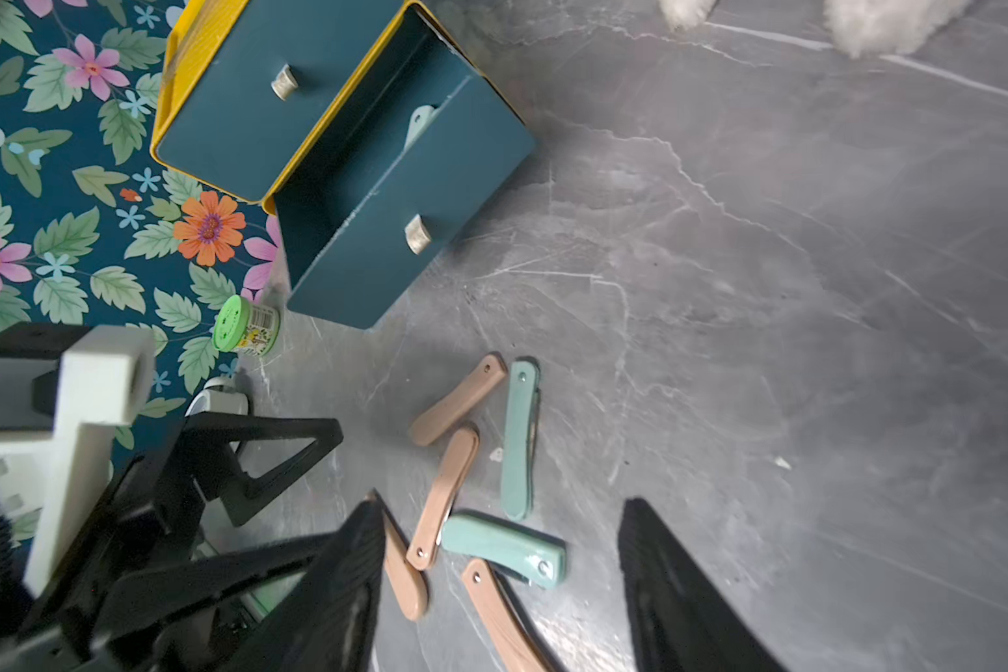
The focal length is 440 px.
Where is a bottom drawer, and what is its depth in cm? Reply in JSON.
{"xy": [341, 255], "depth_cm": 27.8}
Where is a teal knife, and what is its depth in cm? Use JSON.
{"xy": [531, 556], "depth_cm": 27.5}
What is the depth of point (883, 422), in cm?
20.3
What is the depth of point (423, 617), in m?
0.311
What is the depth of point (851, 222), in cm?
23.6
